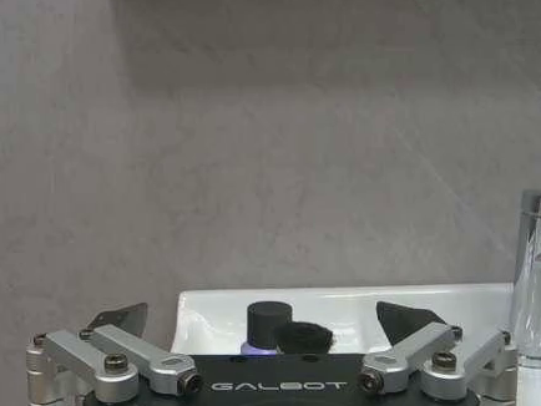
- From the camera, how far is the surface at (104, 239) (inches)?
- 22.6 inches.
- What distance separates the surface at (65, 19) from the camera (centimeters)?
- 54.4 centimeters.
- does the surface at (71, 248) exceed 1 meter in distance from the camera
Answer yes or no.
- No.
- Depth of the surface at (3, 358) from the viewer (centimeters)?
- 57.8 centimeters.
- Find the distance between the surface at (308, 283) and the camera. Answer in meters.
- 0.599 meters.
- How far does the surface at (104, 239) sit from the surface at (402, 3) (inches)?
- 17.7 inches.
